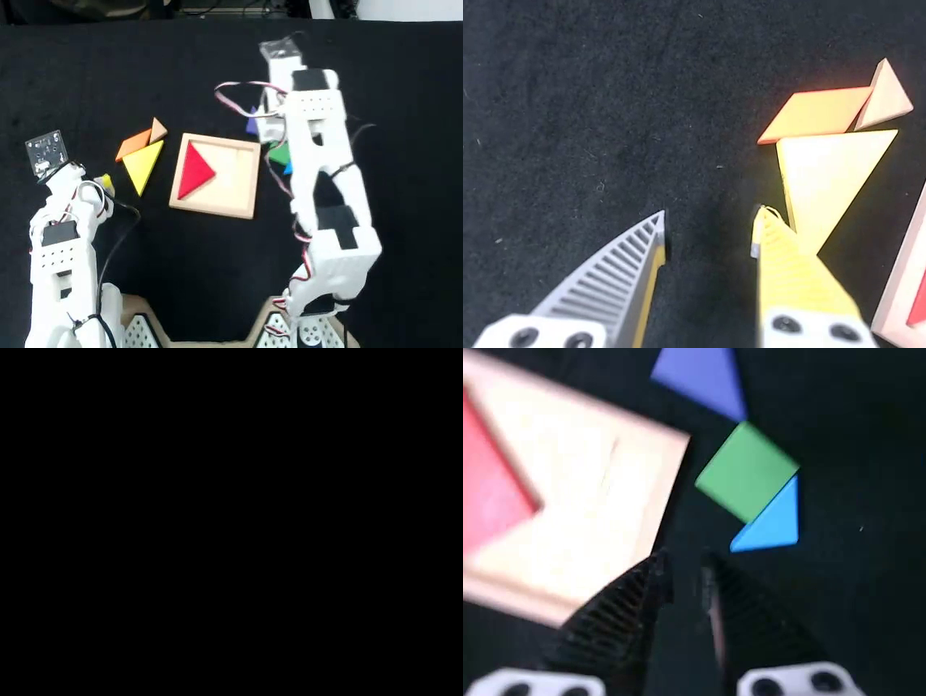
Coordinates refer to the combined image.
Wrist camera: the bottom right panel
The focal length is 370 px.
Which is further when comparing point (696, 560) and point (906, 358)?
point (696, 560)

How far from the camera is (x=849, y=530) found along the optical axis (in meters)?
0.198

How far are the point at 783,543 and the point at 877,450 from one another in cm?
6.6

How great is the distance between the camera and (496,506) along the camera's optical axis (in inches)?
7.77

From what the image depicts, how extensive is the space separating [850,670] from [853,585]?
61 mm

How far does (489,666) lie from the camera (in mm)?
238

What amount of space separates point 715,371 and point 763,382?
24 mm

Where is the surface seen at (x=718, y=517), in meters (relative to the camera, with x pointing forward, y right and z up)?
(0.198, 0.013, 0.003)

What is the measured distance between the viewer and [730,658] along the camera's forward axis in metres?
0.085

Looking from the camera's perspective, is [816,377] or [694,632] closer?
[816,377]

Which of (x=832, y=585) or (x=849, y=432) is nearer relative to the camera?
(x=849, y=432)

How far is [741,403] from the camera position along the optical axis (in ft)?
0.579

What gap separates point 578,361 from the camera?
172 mm

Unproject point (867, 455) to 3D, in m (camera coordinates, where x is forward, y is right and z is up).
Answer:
(0.184, 0.087, 0.033)

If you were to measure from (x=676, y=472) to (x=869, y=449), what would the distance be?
0.097 meters

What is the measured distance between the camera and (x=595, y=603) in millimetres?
103

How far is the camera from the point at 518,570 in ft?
0.694

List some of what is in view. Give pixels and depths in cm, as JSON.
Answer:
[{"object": "small blue triangle", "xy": [772, 523], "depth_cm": 19.3}, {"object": "violet-blue triangle", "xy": [699, 364], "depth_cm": 17.0}, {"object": "green square", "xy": [746, 471], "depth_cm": 18.3}]
